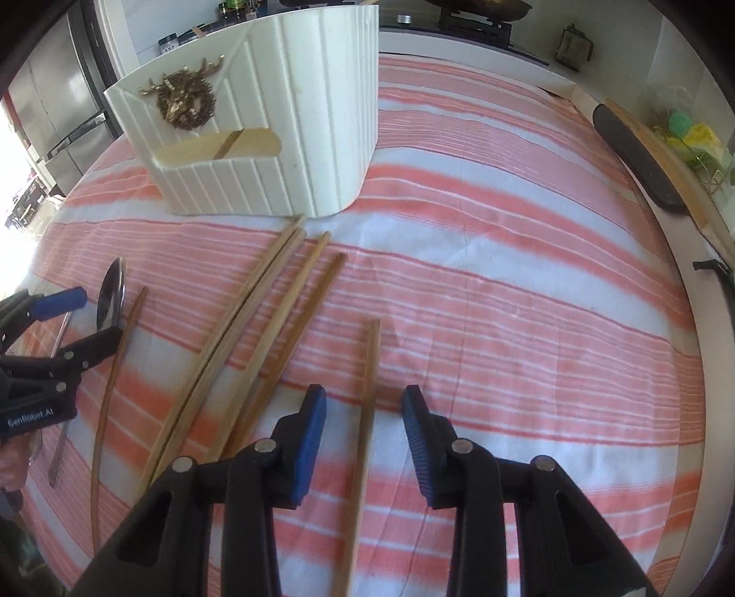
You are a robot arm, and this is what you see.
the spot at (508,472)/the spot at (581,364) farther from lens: the spot at (581,364)
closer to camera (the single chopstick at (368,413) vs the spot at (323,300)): the single chopstick at (368,413)
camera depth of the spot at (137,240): 17.0cm
